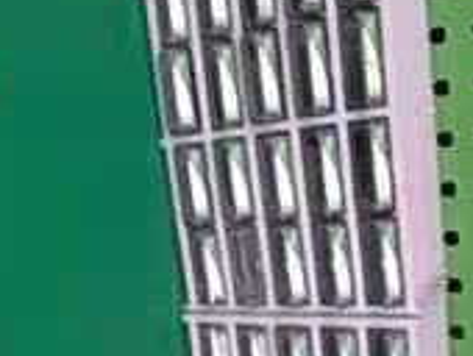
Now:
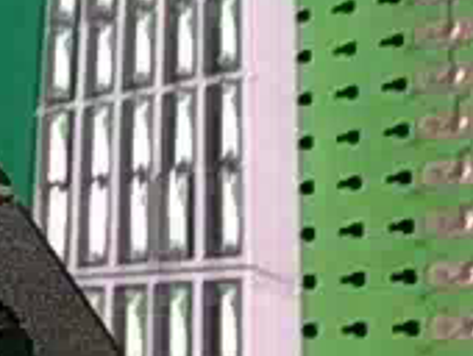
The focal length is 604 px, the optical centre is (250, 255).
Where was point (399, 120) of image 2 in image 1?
out of view
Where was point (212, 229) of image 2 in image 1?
out of view
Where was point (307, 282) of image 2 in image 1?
out of view
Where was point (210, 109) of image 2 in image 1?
out of view
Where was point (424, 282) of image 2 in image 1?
out of view
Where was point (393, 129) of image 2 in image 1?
out of view
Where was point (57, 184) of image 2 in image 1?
out of view
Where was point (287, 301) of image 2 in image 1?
out of view
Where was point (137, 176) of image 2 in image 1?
out of view
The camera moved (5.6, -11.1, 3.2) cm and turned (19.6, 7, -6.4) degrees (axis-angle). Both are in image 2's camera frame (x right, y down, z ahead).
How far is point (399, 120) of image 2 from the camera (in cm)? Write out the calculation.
Match in image 1: out of view, so can't triangulate
Estimated depth ≈ 60.7 cm
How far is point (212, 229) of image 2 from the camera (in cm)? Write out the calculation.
Match in image 1: out of view, so can't triangulate
Estimated depth ≈ 49.4 cm
